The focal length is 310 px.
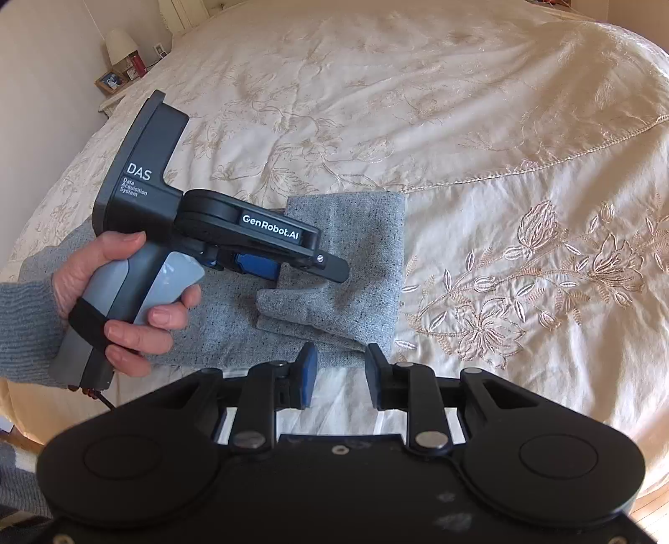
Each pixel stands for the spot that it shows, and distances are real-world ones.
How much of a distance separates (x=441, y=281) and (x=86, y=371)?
268 mm

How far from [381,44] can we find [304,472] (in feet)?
2.433

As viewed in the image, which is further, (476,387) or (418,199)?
(418,199)

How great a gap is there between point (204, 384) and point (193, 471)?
3.6 cm

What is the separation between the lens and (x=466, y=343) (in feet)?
0.687

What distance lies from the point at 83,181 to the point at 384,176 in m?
0.780

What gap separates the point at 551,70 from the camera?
1.038 feet

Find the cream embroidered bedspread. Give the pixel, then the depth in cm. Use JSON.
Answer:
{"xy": [481, 126], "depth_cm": 33.8}

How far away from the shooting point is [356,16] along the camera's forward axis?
2.395ft

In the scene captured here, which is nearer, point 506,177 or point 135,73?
point 506,177

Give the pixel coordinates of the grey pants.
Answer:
[373,268]

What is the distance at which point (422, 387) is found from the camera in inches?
3.08

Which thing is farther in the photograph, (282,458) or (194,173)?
(194,173)

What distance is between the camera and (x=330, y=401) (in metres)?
0.213

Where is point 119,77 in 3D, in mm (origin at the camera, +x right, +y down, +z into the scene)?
(-1471, -1290, 1324)

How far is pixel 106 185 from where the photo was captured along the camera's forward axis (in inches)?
5.47

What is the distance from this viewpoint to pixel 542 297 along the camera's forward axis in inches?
8.09

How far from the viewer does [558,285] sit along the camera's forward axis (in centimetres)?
20.8

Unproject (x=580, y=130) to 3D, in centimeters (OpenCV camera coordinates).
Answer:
(28.1, -16.6, 25.0)
